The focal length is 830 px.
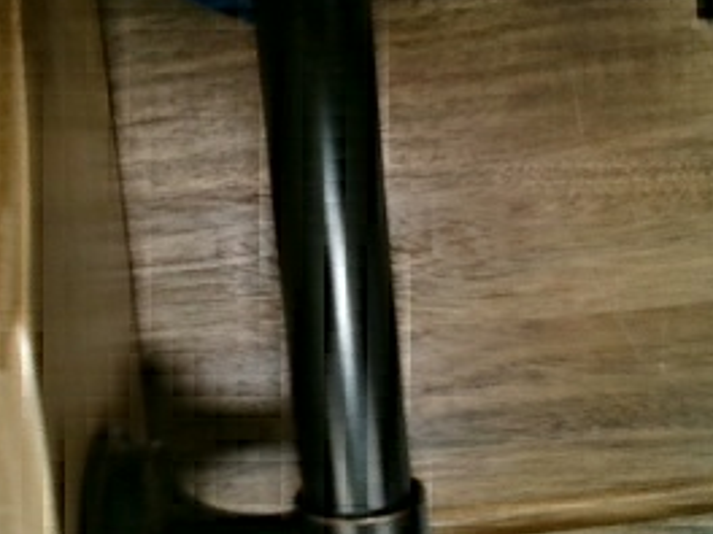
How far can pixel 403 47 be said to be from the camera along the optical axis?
21.6cm

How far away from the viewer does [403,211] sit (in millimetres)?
220

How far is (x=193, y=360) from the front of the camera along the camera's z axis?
0.220m

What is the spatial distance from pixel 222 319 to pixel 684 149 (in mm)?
132

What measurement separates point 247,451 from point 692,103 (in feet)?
0.497

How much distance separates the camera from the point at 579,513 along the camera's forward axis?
23.6 centimetres

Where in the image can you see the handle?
[336, 257]

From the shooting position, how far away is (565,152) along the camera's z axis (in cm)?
22.3

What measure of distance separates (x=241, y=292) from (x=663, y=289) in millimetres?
114

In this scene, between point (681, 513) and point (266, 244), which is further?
point (681, 513)

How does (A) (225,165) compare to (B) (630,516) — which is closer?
(A) (225,165)

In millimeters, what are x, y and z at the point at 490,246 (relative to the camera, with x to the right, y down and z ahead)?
(36, -5, 224)

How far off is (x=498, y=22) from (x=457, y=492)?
12.6cm

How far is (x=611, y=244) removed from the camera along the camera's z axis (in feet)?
0.746

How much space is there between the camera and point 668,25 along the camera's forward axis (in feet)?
0.731

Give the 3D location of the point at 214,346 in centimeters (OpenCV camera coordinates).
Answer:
(-3.8, 2.1, 22.0)

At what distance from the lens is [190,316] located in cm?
21.9
